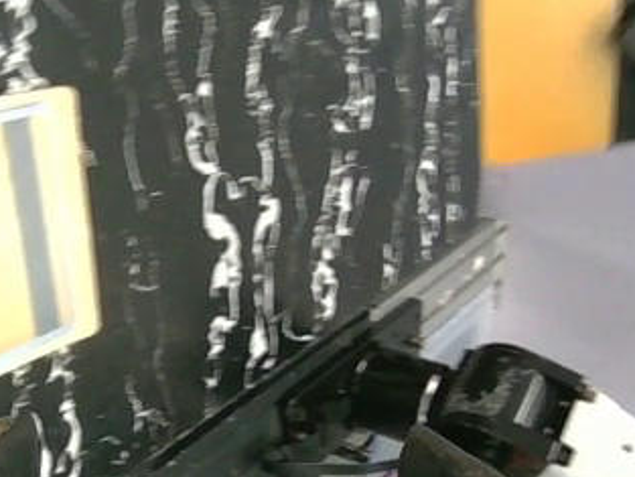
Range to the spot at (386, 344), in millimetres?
Close to 597 mm.

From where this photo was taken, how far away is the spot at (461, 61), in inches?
I'd say 25.9 in.

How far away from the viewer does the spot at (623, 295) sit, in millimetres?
Roughly 769 mm from the viewpoint.

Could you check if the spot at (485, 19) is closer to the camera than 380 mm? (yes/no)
yes

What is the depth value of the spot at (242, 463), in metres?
That's 0.475 m.

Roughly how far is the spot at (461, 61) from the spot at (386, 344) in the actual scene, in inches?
Close to 9.1 in.

